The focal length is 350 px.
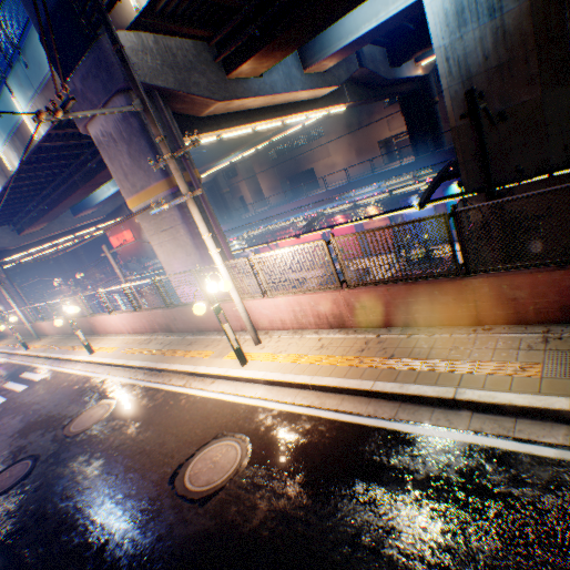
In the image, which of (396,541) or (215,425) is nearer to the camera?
(396,541)

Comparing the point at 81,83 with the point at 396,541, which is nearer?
the point at 396,541

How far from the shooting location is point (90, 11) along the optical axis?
7.91 m

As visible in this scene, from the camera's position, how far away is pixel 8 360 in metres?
22.9

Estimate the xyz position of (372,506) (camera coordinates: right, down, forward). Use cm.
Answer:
(108, 274, 422)

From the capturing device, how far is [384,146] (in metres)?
49.4

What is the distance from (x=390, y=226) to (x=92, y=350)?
14.1m

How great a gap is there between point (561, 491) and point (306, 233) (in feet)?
55.9

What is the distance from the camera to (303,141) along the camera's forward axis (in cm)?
5726

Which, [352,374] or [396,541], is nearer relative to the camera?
[396,541]

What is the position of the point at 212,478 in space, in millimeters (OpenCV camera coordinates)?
(-1197, 3223, 5795)

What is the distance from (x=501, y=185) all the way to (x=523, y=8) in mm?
9679

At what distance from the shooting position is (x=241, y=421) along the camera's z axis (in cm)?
696

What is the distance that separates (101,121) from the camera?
42.4 ft

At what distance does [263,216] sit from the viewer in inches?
1566

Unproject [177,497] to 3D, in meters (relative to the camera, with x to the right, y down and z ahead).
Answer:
(-1.74, 3.47, 5.71)

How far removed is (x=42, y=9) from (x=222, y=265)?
1079 centimetres

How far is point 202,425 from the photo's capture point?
24.3 ft

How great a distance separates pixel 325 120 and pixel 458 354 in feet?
173

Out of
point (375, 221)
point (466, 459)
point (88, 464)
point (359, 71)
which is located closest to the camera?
point (466, 459)

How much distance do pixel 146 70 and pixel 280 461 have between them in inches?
474

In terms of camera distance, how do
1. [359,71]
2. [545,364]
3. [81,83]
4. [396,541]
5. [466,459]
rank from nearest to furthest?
[396,541], [466,459], [545,364], [81,83], [359,71]

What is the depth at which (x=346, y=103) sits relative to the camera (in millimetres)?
23382
